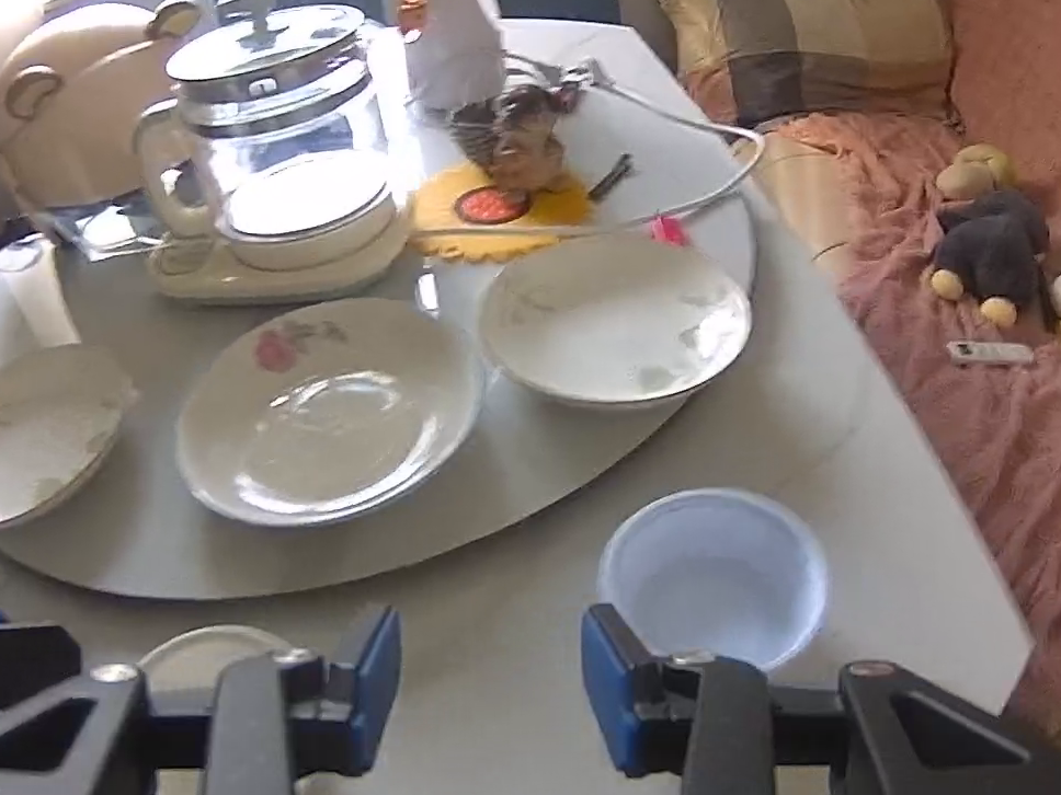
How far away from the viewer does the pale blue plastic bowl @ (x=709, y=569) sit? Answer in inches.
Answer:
That's 17.6 in.
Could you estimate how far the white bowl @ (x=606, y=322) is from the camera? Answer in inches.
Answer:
It's roughly 22.6 in from the lens.
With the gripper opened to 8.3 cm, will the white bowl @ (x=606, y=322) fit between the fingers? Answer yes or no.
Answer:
No
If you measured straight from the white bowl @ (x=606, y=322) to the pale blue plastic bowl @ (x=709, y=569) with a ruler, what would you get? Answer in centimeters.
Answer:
Roughly 20.5 cm in a straight line.
